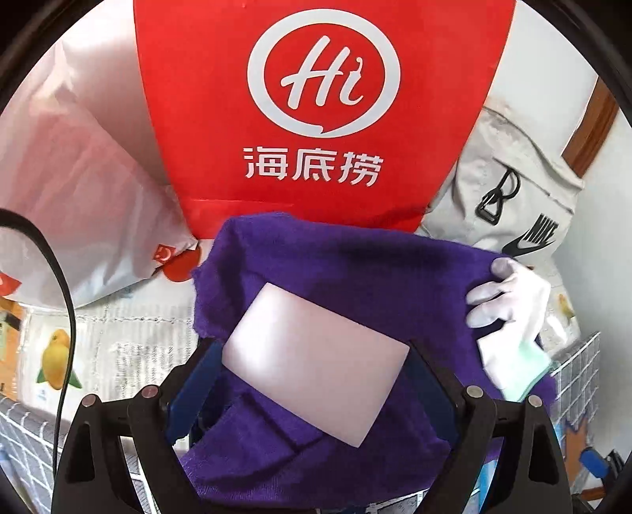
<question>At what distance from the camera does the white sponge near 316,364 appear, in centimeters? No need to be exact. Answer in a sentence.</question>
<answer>The distance between the lens and the white sponge near 316,364 is 10 centimeters.</answer>
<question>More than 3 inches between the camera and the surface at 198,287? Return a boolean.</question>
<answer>true</answer>
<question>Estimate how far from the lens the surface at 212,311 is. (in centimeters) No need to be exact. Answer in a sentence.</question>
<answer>Seen from the camera, the surface at 212,311 lies at a depth of 15 centimeters.</answer>
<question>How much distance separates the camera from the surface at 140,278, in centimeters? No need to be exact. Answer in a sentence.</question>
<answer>The camera is separated from the surface at 140,278 by 18 centimeters.</answer>
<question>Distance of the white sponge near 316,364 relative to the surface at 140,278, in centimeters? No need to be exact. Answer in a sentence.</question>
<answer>The white sponge near 316,364 lies at a distance from the surface at 140,278 of about 18 centimeters.</answer>
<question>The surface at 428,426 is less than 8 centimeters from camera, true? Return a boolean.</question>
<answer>false</answer>
